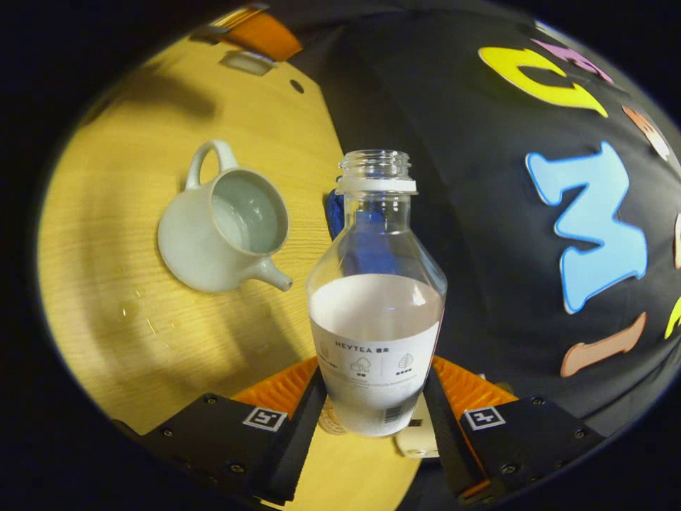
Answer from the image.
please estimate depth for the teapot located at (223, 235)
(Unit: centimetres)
Measured from the camera, the teapot located at (223, 235) is 10.4 centimetres away.
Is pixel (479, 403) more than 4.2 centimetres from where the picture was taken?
Yes.
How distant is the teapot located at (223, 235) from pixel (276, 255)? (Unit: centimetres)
The real-world distance between pixel (276, 255) and the teapot located at (223, 235) is approximately 12.7 centimetres.
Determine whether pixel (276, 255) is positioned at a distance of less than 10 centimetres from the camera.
No.
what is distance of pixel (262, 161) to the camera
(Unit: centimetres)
Seen from the camera, pixel (262, 161) lies at a depth of 25.2 centimetres.
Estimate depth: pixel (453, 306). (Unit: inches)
Pixel (453, 306) is at a depth of 15.1 inches.
